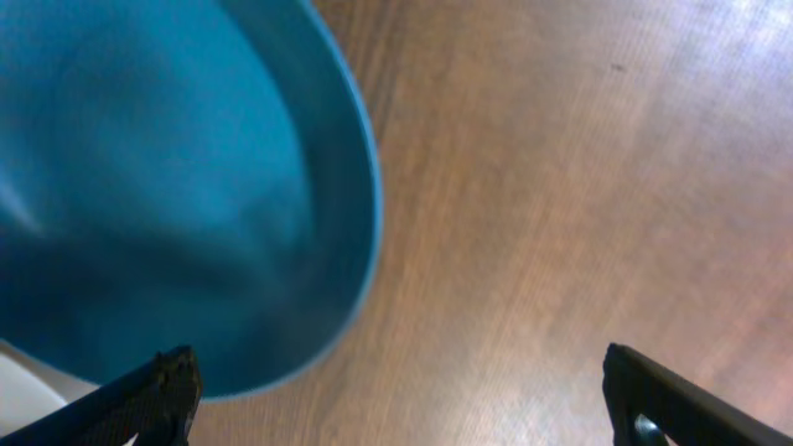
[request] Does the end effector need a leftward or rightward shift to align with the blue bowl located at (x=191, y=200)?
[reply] Left.
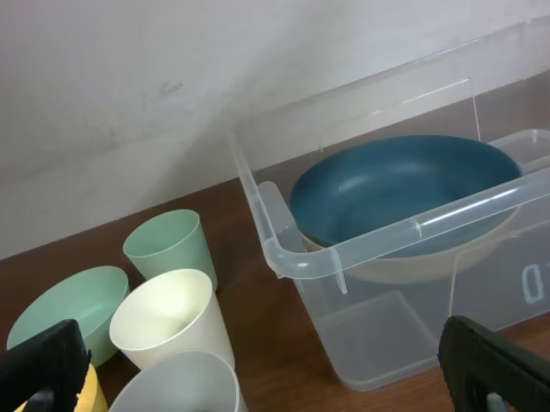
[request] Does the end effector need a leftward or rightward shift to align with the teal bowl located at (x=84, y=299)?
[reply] Left.
